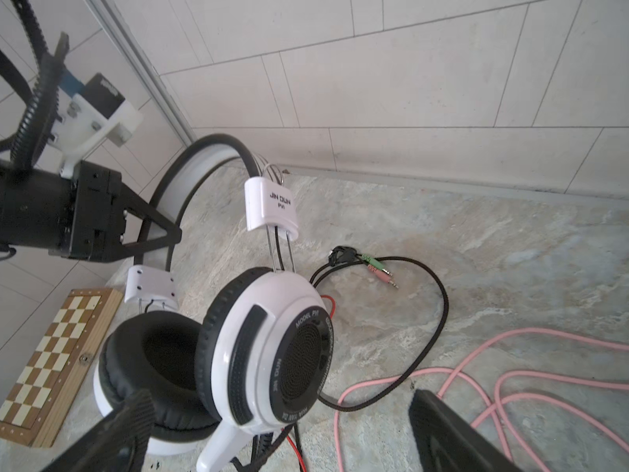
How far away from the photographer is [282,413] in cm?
13.3

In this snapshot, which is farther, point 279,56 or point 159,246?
point 279,56

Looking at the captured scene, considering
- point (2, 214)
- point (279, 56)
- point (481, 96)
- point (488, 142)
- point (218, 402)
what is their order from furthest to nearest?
point (279, 56) → point (488, 142) → point (481, 96) → point (2, 214) → point (218, 402)

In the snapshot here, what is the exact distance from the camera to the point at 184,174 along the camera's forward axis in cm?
24.4

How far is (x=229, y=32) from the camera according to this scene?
0.44 metres

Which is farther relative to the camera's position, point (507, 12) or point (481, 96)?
point (481, 96)

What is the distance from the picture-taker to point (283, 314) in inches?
5.27

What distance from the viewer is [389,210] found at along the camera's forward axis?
0.44m

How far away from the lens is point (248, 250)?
0.46 metres

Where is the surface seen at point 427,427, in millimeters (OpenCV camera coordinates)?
(33, 54, 82)

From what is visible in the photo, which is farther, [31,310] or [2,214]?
[31,310]

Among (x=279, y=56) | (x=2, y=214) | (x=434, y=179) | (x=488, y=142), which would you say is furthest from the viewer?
(x=434, y=179)

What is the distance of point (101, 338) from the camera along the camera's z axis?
422 mm

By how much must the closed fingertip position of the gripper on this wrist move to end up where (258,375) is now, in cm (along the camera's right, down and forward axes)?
(-1.4, 0.7, 3.4)

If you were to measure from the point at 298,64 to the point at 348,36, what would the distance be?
0.09 meters

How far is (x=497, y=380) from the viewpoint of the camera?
277 millimetres

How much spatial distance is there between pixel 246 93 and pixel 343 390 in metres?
0.50

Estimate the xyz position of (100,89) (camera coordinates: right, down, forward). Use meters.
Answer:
(-0.181, -0.115, 0.208)

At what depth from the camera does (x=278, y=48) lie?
424 millimetres

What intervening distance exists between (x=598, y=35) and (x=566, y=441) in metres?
0.34

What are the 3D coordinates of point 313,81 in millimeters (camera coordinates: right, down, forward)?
(-8, -229, 442)

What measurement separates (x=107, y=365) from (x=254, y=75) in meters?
0.47

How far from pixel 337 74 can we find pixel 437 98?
0.14 metres

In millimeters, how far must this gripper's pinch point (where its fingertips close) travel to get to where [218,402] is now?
52

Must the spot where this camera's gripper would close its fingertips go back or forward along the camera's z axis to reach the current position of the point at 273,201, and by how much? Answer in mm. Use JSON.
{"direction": "forward", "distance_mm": 89}

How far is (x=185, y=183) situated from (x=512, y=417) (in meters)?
0.37

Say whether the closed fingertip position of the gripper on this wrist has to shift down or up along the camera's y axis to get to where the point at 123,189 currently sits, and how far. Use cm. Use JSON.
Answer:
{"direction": "up", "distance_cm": 9.4}
